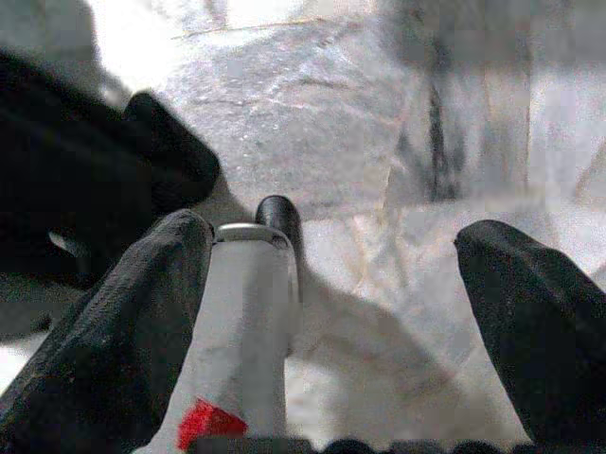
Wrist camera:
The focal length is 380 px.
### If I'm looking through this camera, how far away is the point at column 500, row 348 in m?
Roughly 0.084 meters.

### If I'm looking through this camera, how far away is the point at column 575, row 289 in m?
Roughly 0.068 meters.

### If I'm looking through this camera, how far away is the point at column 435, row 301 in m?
Roughly 0.632 meters.

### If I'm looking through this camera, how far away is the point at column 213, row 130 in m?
Roughly 0.596 meters.

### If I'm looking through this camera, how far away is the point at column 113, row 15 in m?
Roughly 0.584 meters.

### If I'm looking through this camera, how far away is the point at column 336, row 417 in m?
Roughly 0.664 meters.

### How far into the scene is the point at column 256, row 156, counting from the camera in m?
Roughly 0.599 meters.

